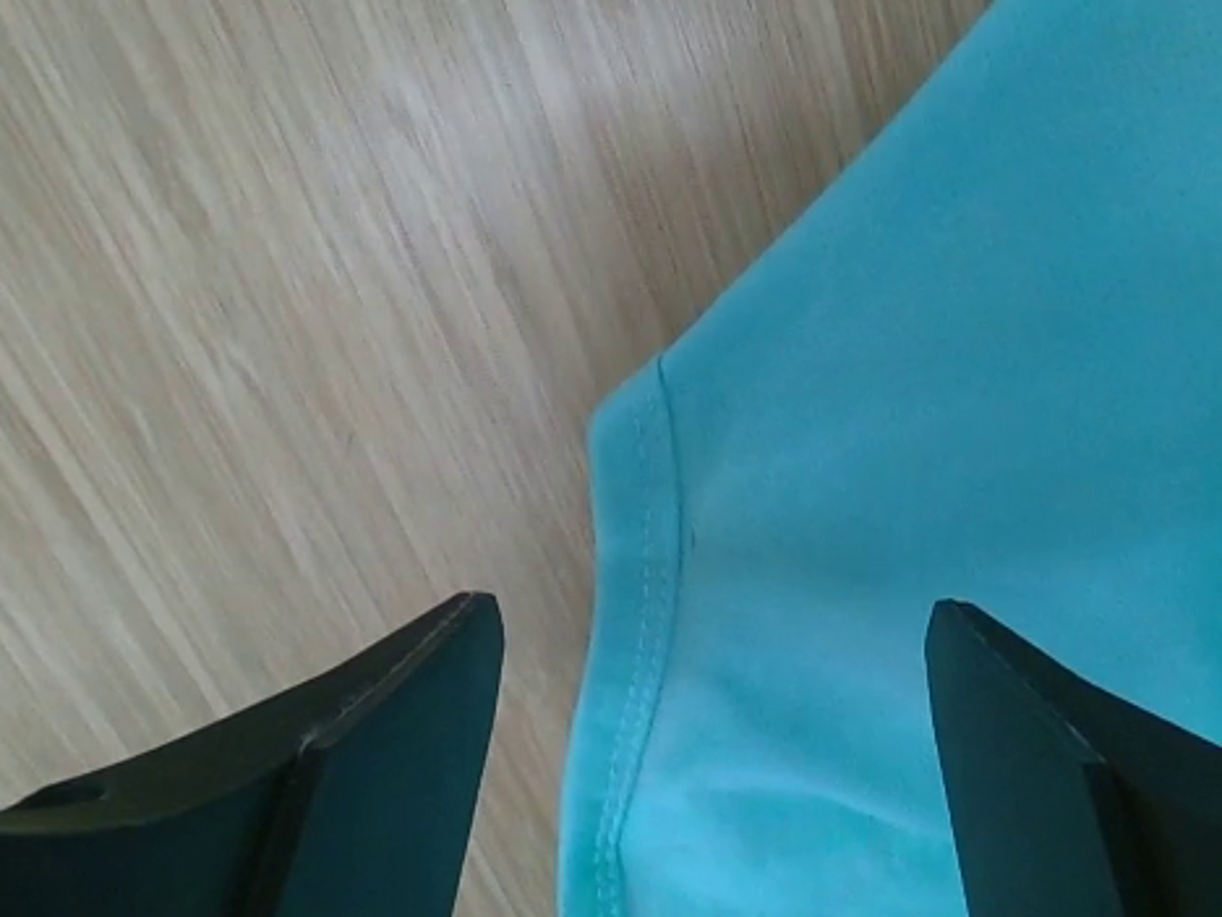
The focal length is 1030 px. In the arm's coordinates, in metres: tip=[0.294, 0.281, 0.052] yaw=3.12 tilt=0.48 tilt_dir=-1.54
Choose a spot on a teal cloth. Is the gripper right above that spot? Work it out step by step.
Teal cloth: at (1152, 356)
Spot straight below the gripper: (712, 548)
Error right in the picture: about 0.068 m
Error up in the picture: about 0.034 m
Picture right, in the arm's axes = (cos(yaw), sin(yaw)) = (cos(3.12), sin(3.12)) = (-1.000, 0.022)
Picture up, in the arm's axes = (-sin(yaw), cos(yaw)) = (-0.022, -1.000)
Move = error right * picture right + error up * picture up = 0.068 * (-1.000, 0.022) + 0.034 * (-0.022, -1.000) = (-0.069, -0.033) m
Target = tip + move = (0.294, 0.281) + (-0.069, -0.033) = (0.225, 0.248) m
Length of the move = sqrt((-0.069)^2 + (-0.033)^2) = 0.076 m
Lined up (within 0.02 m)? 0.076 >= 0.02, so no
